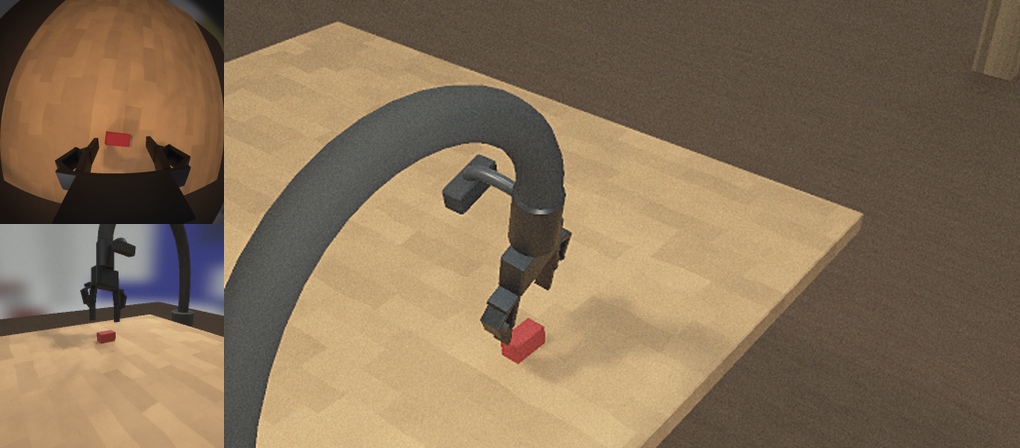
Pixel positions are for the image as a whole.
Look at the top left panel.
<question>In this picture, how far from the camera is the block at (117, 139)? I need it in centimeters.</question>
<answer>Maybe 19.1 centimeters.</answer>
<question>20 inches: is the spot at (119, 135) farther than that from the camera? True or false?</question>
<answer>False.</answer>
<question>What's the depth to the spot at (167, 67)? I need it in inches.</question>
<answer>Estimated at 10.5 inches.</answer>
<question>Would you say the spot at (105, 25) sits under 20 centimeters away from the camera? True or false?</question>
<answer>False.</answer>
